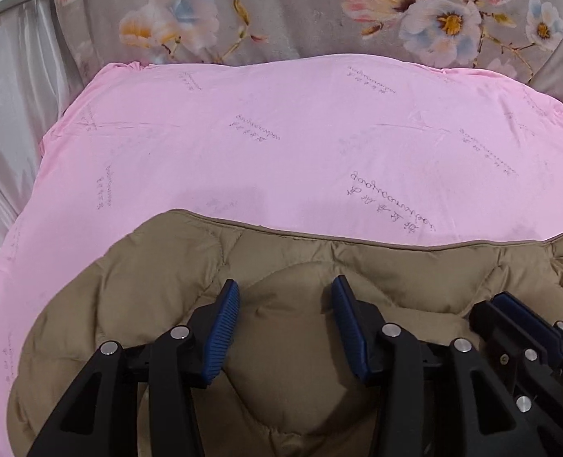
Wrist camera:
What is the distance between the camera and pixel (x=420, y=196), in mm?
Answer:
223
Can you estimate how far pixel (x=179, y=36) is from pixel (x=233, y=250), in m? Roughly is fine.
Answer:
0.57
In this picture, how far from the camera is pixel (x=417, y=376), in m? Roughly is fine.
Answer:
0.05
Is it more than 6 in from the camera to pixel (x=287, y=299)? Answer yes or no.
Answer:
no
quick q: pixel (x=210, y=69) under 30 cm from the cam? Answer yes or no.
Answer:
no
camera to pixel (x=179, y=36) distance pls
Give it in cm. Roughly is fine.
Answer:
42
